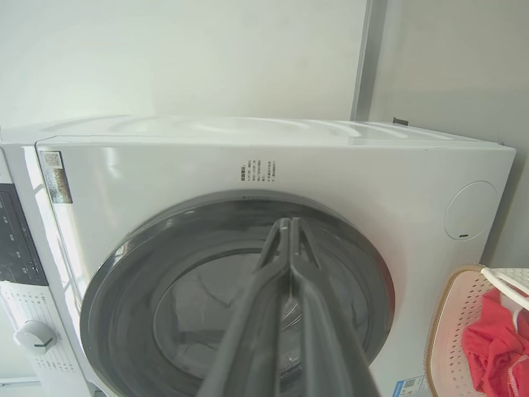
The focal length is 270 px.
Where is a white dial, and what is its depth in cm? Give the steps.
Pixel: (36, 337)
Endpoints: (23, 325), (48, 350)
Size in the image = √((48 - 23)² + (350 - 325)²) = 35 px
Actual size ≈ 5.5 cm
Depth = focal length × actual size / size in the image = 270 × 5.5 / 35 = 42.4 cm
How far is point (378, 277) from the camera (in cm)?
44.2
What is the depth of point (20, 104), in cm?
73.2
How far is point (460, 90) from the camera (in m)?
0.590
